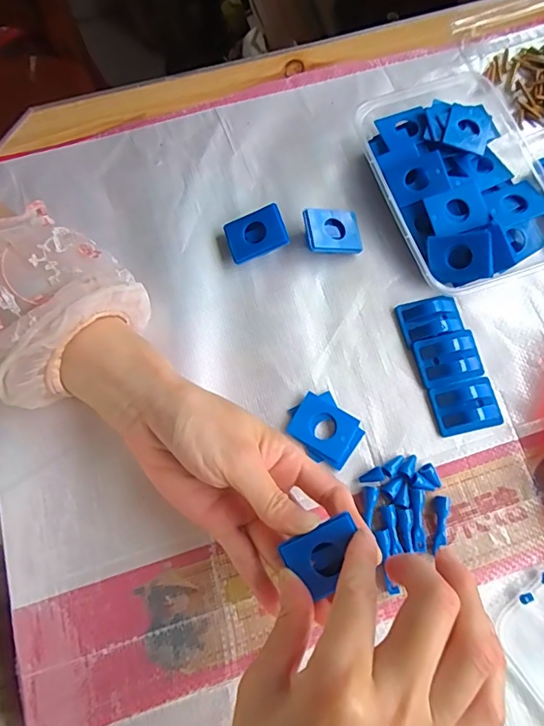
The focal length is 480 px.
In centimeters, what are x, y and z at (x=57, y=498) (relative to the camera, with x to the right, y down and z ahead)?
(-14.0, 8.7, 32.3)

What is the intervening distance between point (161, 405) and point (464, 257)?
9.07 inches

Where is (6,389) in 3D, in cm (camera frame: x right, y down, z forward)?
(-16.0, 1.5, 29.5)

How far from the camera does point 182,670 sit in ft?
0.989

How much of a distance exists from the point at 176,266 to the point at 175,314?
0.125ft

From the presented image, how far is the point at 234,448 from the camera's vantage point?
272 millimetres

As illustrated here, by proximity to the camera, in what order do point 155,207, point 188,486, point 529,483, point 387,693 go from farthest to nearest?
point 155,207, point 529,483, point 188,486, point 387,693

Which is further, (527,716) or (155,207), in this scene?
(155,207)

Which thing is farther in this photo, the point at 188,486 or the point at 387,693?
the point at 188,486

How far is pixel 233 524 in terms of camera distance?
0.293 m

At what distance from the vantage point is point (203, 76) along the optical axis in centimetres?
40.3

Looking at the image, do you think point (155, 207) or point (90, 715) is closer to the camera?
point (90, 715)

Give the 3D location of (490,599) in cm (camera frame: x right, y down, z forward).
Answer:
(13.7, 14.7, 31.4)

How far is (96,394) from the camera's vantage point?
29.7 centimetres

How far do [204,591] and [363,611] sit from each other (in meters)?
0.132

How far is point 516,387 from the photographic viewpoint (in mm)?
343

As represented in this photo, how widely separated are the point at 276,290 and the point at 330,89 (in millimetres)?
192

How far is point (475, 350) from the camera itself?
343 mm

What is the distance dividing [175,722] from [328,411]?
20.1 cm

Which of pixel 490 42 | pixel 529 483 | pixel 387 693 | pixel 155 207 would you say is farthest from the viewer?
pixel 490 42

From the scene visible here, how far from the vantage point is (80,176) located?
38.8cm

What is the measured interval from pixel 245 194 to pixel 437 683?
1.073 ft

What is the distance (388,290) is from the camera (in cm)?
36.0
